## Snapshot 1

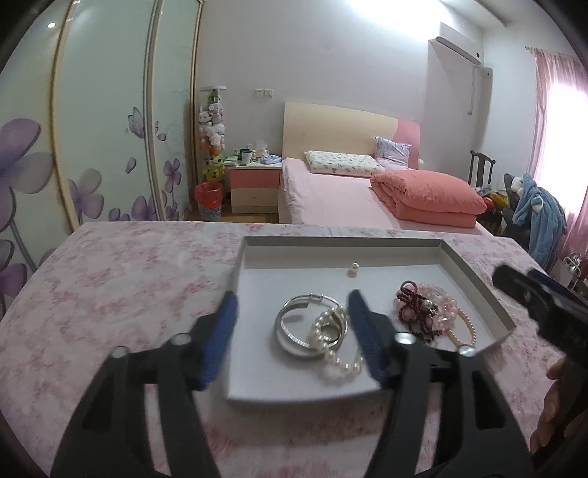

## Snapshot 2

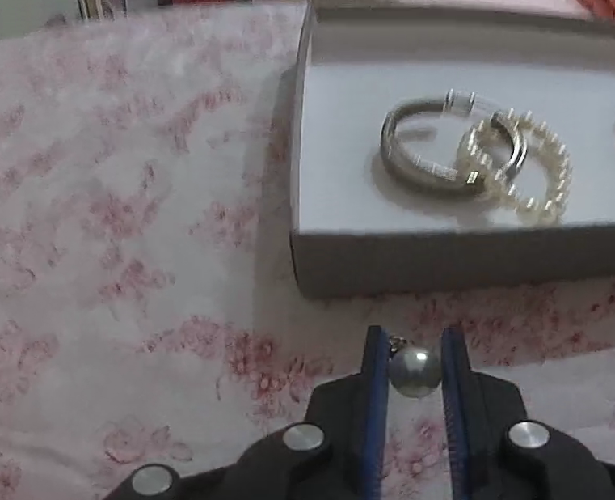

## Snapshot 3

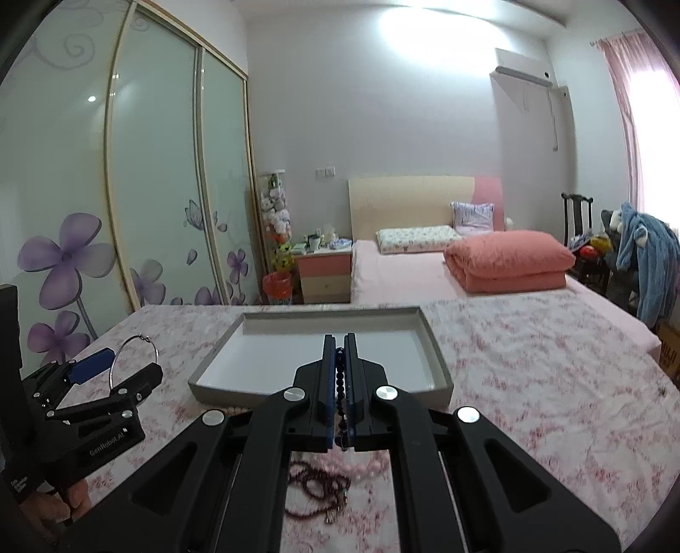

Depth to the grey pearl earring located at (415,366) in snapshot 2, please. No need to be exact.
12 centimetres

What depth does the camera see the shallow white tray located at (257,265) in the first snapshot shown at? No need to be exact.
29 centimetres

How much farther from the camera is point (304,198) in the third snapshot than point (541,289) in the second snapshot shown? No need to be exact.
214 centimetres

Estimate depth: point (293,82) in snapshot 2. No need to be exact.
29 centimetres

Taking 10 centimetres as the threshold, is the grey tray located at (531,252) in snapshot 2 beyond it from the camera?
yep

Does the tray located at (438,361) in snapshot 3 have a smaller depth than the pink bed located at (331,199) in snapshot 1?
yep

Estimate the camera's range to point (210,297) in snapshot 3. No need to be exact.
159 centimetres

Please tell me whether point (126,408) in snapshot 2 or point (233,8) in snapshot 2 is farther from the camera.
point (233,8) in snapshot 2

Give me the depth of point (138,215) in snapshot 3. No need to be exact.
95 centimetres

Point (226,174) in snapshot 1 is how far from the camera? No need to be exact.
196 centimetres

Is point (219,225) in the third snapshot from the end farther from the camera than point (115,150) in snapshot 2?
yep

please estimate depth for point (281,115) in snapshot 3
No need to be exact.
208 centimetres

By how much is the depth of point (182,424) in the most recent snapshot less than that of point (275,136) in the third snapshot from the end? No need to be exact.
176 centimetres

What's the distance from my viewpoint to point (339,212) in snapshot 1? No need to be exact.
118 centimetres

